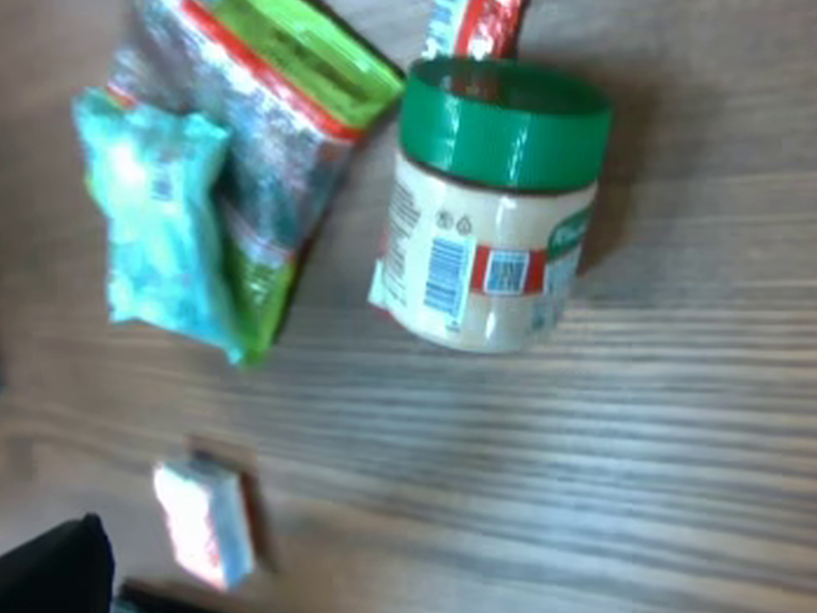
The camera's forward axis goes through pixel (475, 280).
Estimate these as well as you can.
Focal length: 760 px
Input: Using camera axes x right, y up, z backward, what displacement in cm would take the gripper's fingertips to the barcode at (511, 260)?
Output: (1.1, 4.1, -13.5)
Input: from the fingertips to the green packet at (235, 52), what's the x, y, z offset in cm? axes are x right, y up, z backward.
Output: (-9.6, 12.6, -20.9)
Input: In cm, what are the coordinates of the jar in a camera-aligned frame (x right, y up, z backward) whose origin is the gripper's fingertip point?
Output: (0.9, 7.9, -11.7)
